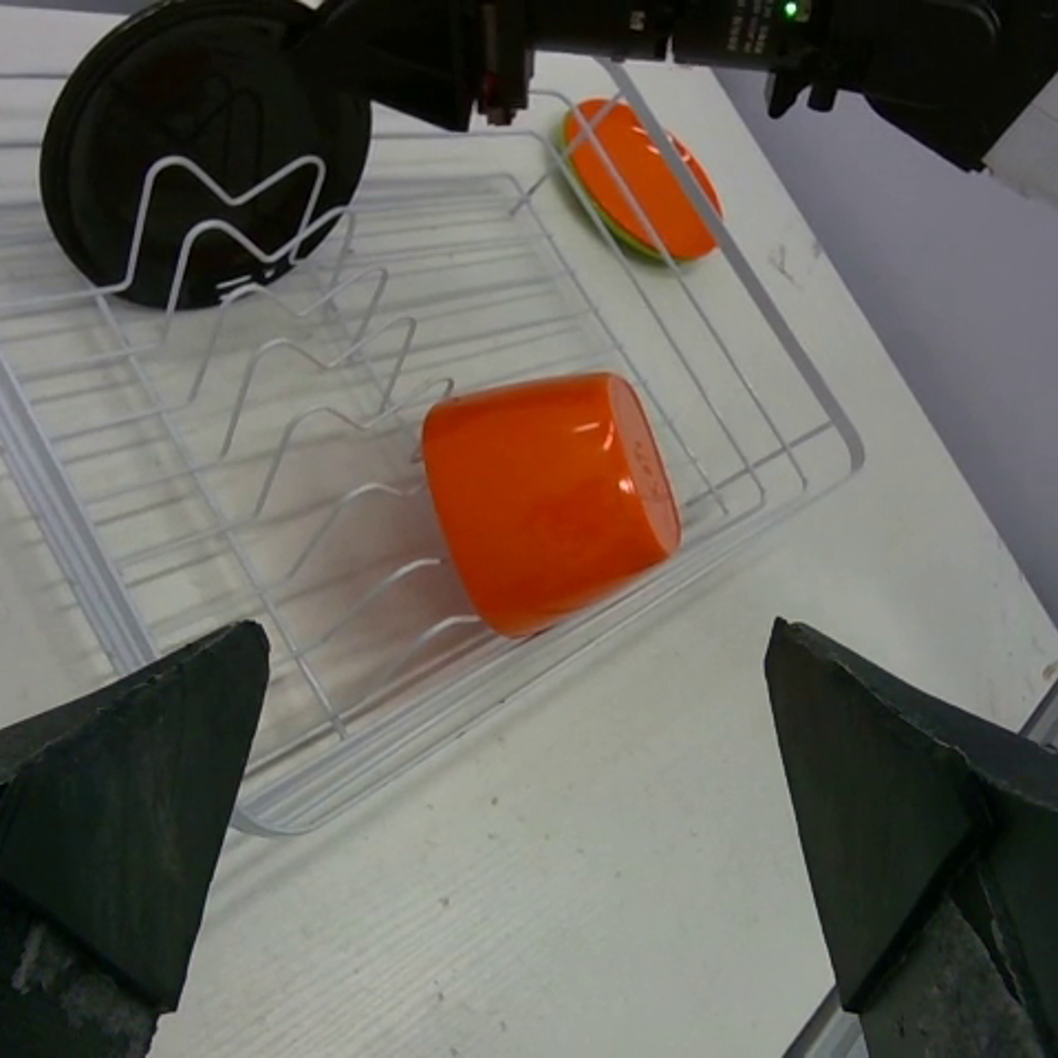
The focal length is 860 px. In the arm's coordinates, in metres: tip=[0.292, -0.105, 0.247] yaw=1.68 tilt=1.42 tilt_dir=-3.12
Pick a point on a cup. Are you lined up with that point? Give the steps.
Cup: pixel (545, 497)
Where the gripper would land if it went straight down: (188, 885)
Error right in the picture ≈ 0.080 m
Error up in the picture ≈ 0.133 m
Picture right, in the arm's axes = (cos(yaw), sin(yaw)) = (cos(1.68), sin(1.68)) = (-0.109, 0.994)
Picture up, in the arm's axes = (-sin(yaw), cos(yaw)) = (-0.994, -0.109)
Move = error right × picture right + error up × picture up = 0.080 × (-0.109, 0.994) + 0.133 × (-0.994, -0.109) = (-0.141, 0.065) m
Goal = tip + move = (0.292, -0.105) + (-0.141, 0.065) = (0.151, -0.040) m
Distance to move = √((-0.141)² + 0.065²) = 0.155 m
Lined up (within 0.02 m)? 0.155 ≥ 0.02, so no
